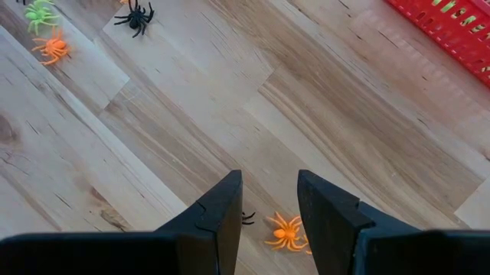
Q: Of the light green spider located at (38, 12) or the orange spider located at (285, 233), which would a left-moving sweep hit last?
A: the light green spider
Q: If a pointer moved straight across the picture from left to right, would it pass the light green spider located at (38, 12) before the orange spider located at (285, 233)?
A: yes
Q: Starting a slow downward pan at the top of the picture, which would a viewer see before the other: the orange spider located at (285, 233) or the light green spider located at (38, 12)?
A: the light green spider
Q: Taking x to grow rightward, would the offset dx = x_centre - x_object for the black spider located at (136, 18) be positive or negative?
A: positive
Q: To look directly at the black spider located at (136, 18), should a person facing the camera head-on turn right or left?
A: right
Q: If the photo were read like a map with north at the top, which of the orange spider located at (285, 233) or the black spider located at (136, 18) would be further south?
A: the orange spider
